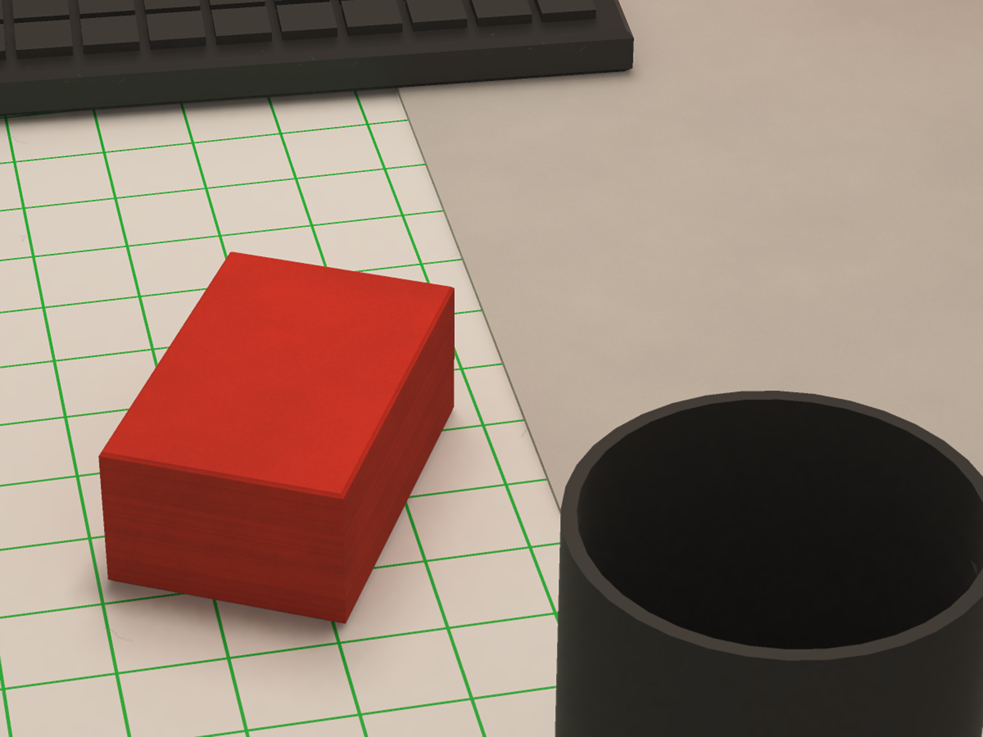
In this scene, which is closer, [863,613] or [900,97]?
[863,613]

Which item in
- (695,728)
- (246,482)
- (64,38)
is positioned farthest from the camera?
(64,38)

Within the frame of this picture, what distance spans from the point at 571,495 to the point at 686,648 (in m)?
0.047

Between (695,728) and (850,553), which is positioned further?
(850,553)

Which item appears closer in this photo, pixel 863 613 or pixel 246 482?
pixel 863 613

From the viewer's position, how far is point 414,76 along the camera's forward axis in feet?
3.016

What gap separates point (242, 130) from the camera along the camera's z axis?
905 millimetres

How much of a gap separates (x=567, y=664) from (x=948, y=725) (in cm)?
7.2

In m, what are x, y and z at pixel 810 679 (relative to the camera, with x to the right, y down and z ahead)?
(0.057, 0.055, 0.564)

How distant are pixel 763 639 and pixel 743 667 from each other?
9.9cm

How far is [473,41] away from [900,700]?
0.386 m

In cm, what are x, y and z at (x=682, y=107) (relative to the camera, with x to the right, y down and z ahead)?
(5.5, -7.5, 91.5)

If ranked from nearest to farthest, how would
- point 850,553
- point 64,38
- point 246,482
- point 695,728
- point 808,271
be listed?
point 695,728, point 850,553, point 246,482, point 808,271, point 64,38

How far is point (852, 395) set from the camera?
797 mm

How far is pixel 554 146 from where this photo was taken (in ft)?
2.939

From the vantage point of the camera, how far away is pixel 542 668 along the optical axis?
71.1 cm

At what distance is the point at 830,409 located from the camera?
24.67 inches

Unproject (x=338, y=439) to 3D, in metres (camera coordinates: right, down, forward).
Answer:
(-0.035, 0.016, 0.719)

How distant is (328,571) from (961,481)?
0.547 ft

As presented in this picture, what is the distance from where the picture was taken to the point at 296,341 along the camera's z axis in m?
0.752

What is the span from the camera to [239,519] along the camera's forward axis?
71.4cm

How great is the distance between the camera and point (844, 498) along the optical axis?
2.090 ft
